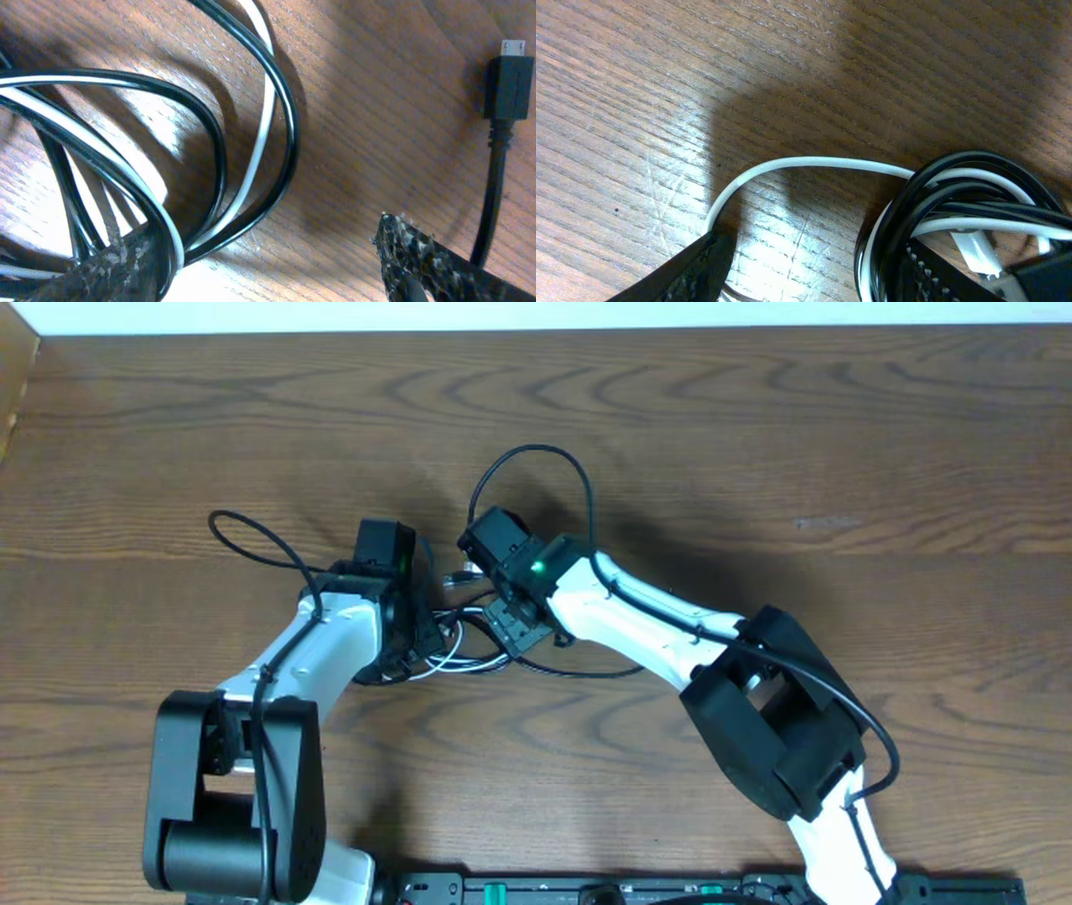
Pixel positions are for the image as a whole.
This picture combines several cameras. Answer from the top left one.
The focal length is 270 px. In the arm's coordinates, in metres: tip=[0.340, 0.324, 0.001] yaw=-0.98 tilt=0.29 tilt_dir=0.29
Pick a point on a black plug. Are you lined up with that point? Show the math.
Black plug: at (509, 84)
Going straight down, the gripper lands at: (262, 236)
Error right in the image ≈ 0.083 m
Error up in the image ≈ 0.057 m
Image right, in the arm's axes = (cos(yaw), sin(yaw)) = (cos(-0.98), sin(-0.98)) = (0.557, -0.830)
Image up, in the arm's axes = (-sin(yaw), cos(yaw)) = (0.830, 0.557)
Move = error right × image right + error up × image up = 0.083 × (0.557, -0.830) + 0.057 × (0.830, 0.557) = (0.094, -0.037) m
New position = tip + move = (0.340, 0.324) + (0.094, -0.037) = (0.434, 0.287) m
Length of the move = √(0.094² + (-0.037)²) = 0.101 m
Lined up (within 0.02 m)? 0.101 ≥ 0.02, so no
